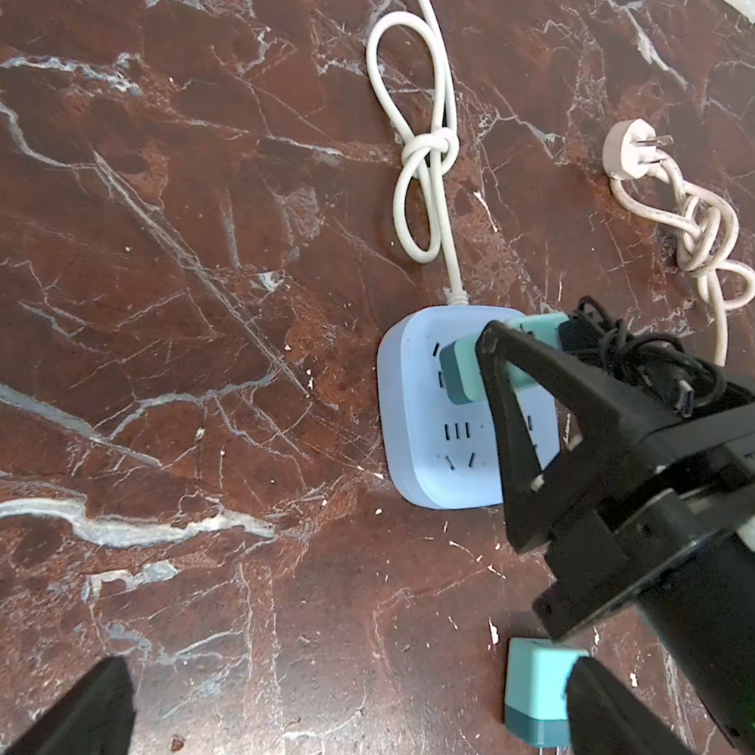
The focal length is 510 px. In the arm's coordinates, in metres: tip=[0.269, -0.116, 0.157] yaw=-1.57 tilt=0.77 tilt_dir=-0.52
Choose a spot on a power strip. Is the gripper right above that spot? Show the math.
Power strip: pixel (439, 436)
Spot straight below the gripper: (203, 580)
Gap right in the image ≈ 0.104 m
Gap up in the image ≈ 0.061 m
Image right, in the arm's axes = (cos(yaw), sin(yaw)) = (cos(-1.57), sin(-1.57)) = (0.001, -1.000)
Image up, in the arm's axes = (-sin(yaw), cos(yaw)) = (1.000, 0.001)
Move = gap right · image right + gap up · image up = 0.104 · (0.001, -1.000) + 0.061 · (1.000, 0.001) = (0.061, -0.104) m
New position = tip + move = (0.269, -0.116) + (0.061, -0.104) = (0.330, -0.220) m
Length of the move = √(0.061² + (-0.104)²) = 0.121 m
Lined up (within 0.02 m)? 0.121 ≥ 0.02, so no
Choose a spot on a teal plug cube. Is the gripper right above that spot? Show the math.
Teal plug cube: pixel (540, 660)
Spot straight below the gripper: (203, 580)
Gap right in the image ≈ 0.170 m
Gap up in the image ≈ -0.046 m
Image right, in the arm's axes = (cos(yaw), sin(yaw)) = (cos(-1.57), sin(-1.57)) = (0.001, -1.000)
Image up, in the arm's axes = (-sin(yaw), cos(yaw)) = (1.000, 0.001)
Move = gap right · image right + gap up · image up = 0.170 · (0.001, -1.000) + (-0.046) · (1.000, 0.001) = (-0.046, -0.170) m
New position = tip + move = (0.269, -0.116) + (-0.046, -0.170) = (0.223, -0.286) m
Length of the move = √((-0.046)² + (-0.170)²) = 0.176 m
Lined up (within 0.02 m)? 0.176 ≥ 0.02, so no
